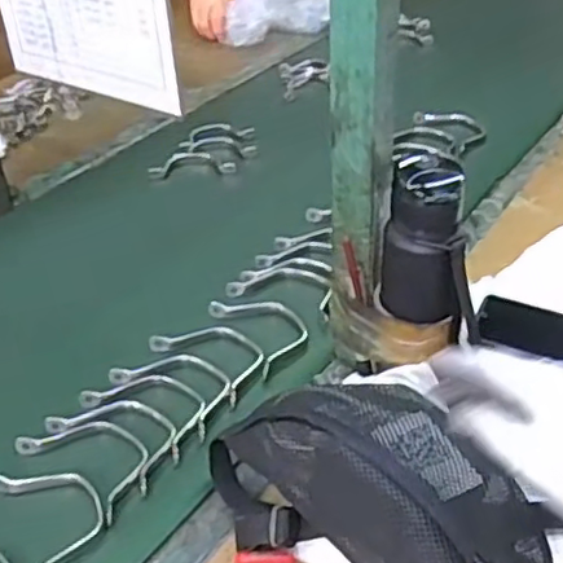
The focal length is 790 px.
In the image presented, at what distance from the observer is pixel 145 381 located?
78.0cm

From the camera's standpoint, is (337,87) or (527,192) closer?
(337,87)

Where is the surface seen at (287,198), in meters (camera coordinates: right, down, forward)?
(0.011, -0.106, 1.047)

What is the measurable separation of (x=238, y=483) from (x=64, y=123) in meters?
0.749

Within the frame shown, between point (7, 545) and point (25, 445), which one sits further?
point (25, 445)

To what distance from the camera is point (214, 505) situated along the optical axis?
2.160 feet

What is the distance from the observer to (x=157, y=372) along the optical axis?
787mm

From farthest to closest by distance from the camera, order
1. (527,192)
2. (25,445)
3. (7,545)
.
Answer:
(527,192)
(25,445)
(7,545)

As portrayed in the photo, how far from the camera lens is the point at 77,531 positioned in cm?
64.3

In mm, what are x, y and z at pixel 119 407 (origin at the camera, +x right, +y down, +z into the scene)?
(-149, 119, 752)

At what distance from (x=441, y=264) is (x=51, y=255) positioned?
510 mm

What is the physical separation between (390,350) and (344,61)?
0.824 feet

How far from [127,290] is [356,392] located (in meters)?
0.371

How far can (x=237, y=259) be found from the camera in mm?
962

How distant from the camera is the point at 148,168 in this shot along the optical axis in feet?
3.662

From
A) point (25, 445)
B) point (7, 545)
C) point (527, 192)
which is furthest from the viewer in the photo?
point (527, 192)

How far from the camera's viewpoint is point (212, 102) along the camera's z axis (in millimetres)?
1303

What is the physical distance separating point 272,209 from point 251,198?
0.038 meters

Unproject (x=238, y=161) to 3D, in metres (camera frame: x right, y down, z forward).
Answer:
(-0.056, -0.165, 1.135)

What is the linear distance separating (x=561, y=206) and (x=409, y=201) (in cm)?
45.3

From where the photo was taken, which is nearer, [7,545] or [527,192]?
[7,545]

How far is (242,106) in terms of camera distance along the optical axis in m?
1.289

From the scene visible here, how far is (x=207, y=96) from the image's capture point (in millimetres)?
1329
